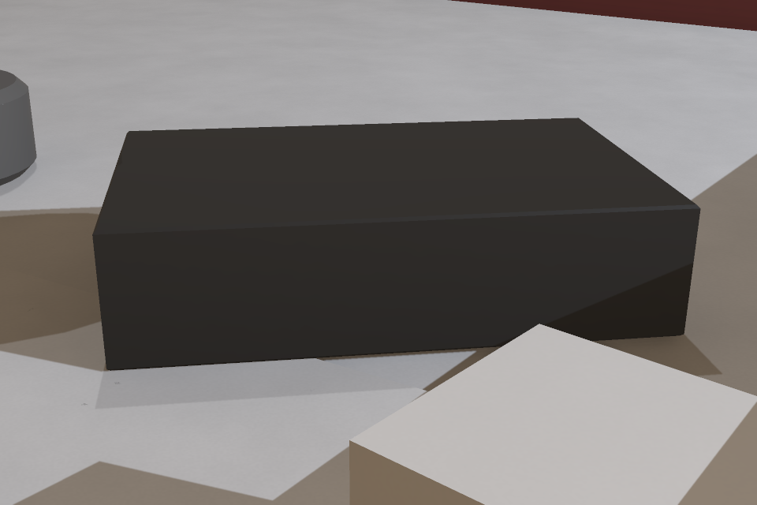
<question>Depth-wise, how much farther is the box at (x=382, y=241) than the point at (x=609, y=354)?</question>
<answer>Roughly 8.6 cm.</answer>
<question>Which is more close to camera, the point at (x=436, y=396) or the point at (x=497, y=256)?</question>
<answer>The point at (x=436, y=396).</answer>
<question>Could you work out the distance between the box at (x=382, y=241) and the point at (x=436, y=396)?</question>
<answer>Roughly 10.1 cm.</answer>
<question>Quick check: how far is the point at (x=408, y=84) from the point at (x=497, y=256)?</question>
<answer>Roughly 32.2 cm.</answer>
